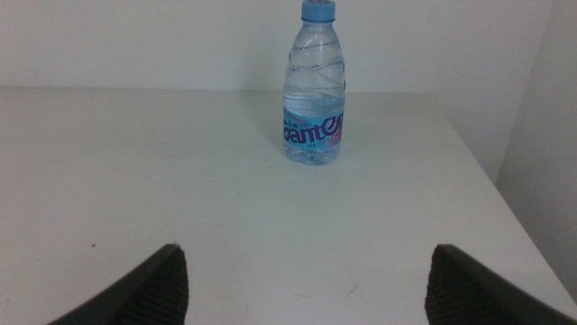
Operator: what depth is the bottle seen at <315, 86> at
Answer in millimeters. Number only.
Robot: 408
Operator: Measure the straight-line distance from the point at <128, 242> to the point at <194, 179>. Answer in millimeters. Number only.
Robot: 104
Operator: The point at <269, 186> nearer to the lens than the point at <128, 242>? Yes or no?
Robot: No.
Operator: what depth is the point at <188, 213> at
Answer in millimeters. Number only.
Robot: 385
